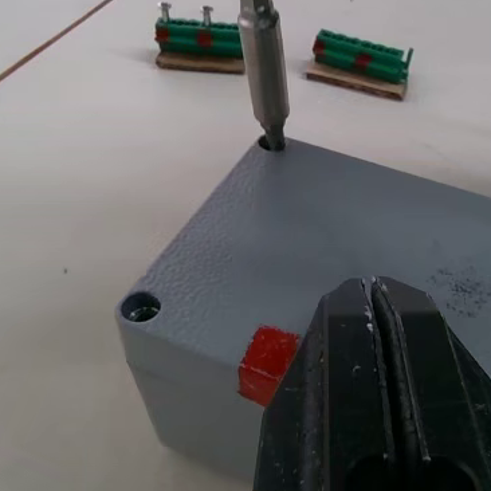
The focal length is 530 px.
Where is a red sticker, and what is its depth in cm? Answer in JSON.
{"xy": [271, 348], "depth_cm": 10.6}
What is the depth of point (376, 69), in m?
0.260
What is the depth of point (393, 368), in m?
0.070
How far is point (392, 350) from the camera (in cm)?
7.2
